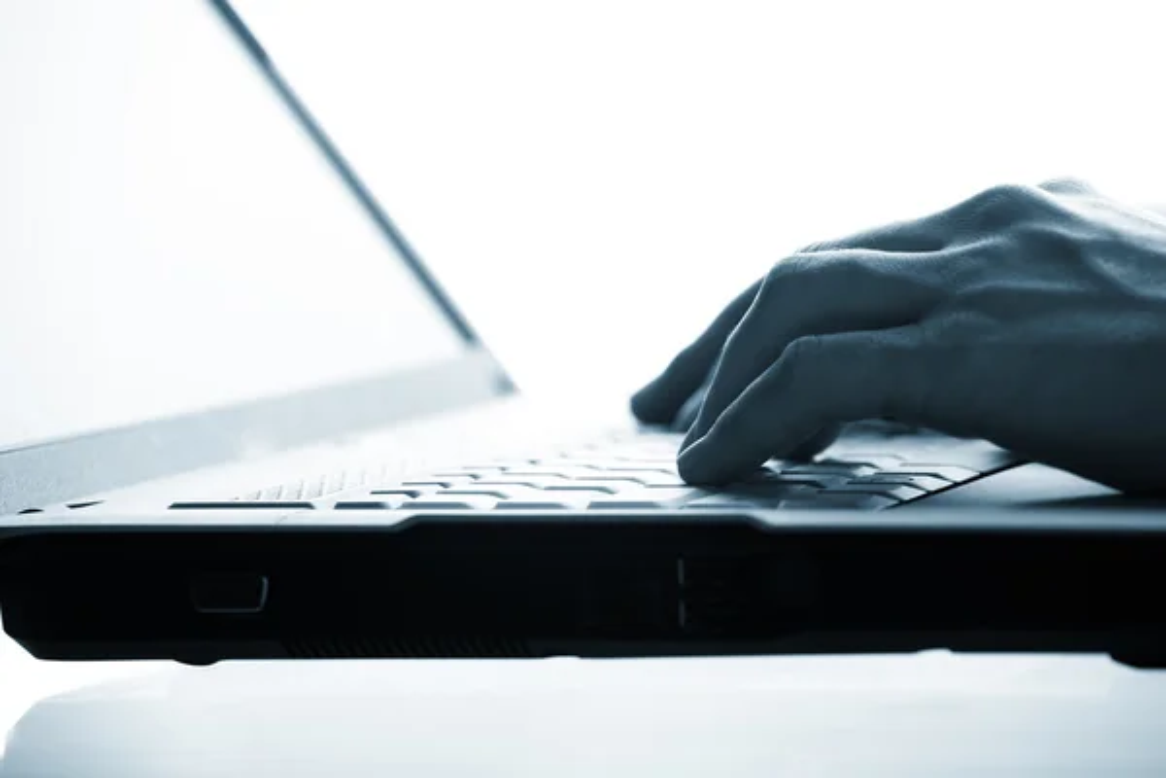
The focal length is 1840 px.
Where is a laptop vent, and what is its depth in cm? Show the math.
Position in the image: (407, 648)
Opposite edges: (284, 646), (533, 652)
Size in pixels = √((533 - 284)² + (652 - 646)²) = 249 px
Actual size ≈ 5.5 cm
Depth = focal length × actual size / size in pixels = 1840 × 5.5 / 249 = 40.6 cm
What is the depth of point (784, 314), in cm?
48.9
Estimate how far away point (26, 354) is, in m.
0.597
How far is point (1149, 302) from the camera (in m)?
0.476
